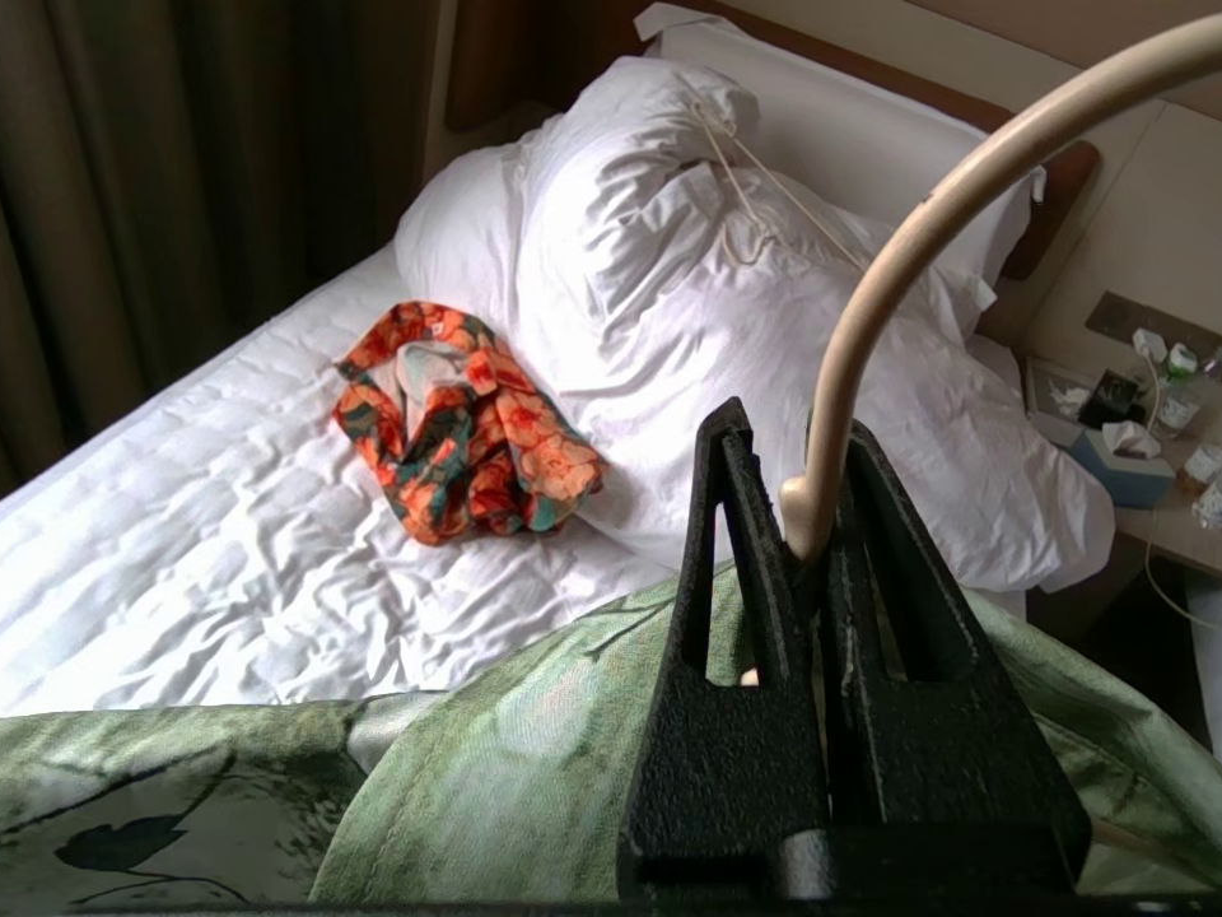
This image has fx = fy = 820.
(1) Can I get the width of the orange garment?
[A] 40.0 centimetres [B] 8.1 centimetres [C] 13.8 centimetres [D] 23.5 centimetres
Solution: [D] 23.5 centimetres
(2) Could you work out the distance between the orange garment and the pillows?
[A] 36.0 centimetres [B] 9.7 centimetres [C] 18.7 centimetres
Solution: [A] 36.0 centimetres
